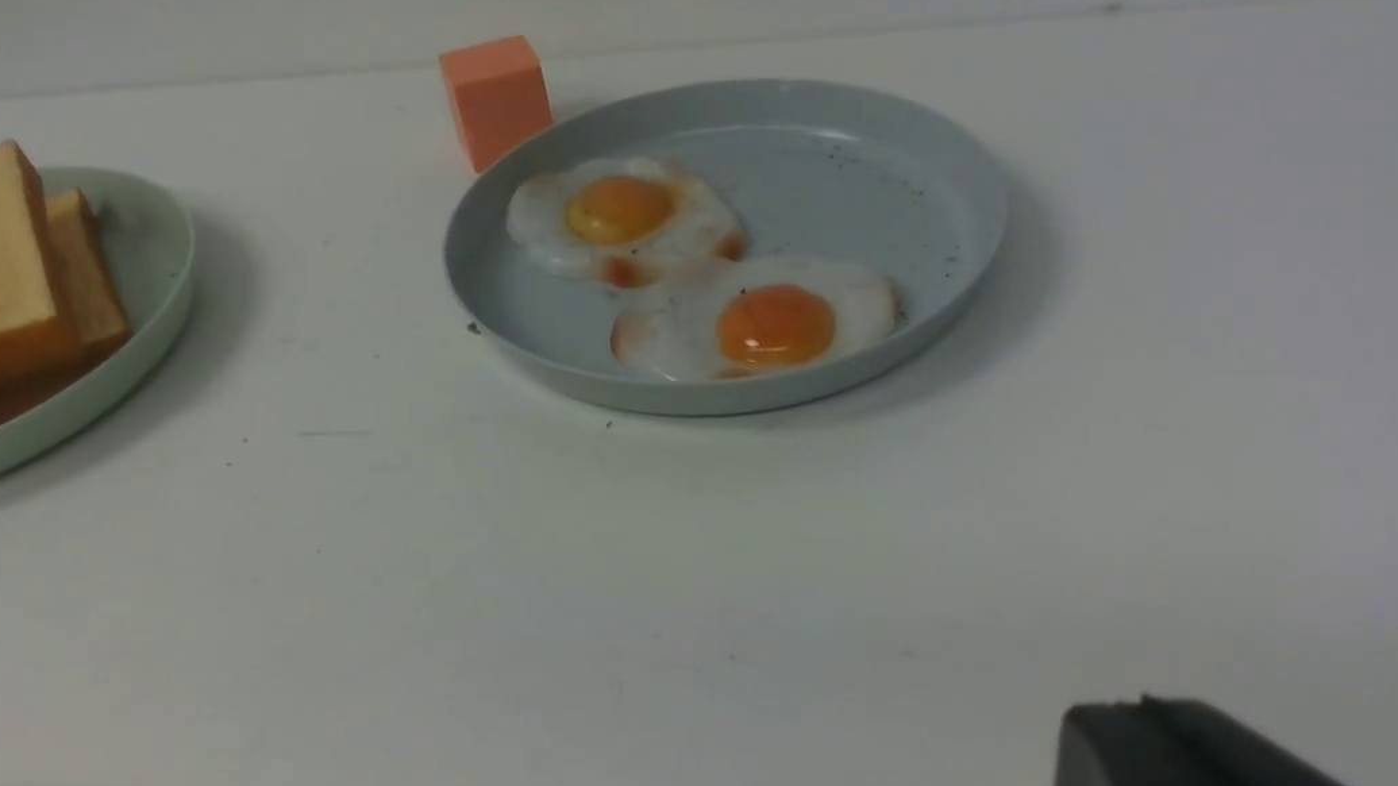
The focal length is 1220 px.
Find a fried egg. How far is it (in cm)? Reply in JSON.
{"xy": [619, 219], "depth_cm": 43.1}
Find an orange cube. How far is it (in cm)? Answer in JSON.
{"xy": [493, 74], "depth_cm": 46.7}
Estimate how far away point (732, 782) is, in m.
0.28
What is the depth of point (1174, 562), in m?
0.31
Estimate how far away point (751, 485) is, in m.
0.34
